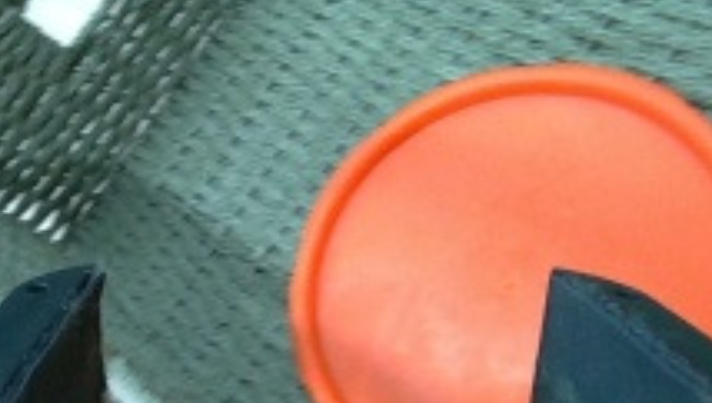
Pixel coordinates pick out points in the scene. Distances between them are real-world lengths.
| the spot at pixel column 234, row 271 ↔ the spot at pixel column 507, row 48 distance | 0.143 metres |
| the spot at pixel column 494, row 221 camera range | 0.251 metres |
| nearer to lens (the spot at pixel column 234, row 271 / the spot at pixel column 174, row 121) | the spot at pixel column 234, row 271 |
| distance to the spot at pixel column 683, row 8 minus distance to the spot at pixel column 690, row 304 | 0.056 metres |
| range to the spot at pixel column 507, row 48 | 0.298 metres |
| the spot at pixel column 234, row 328 depth estimate | 0.299 metres |
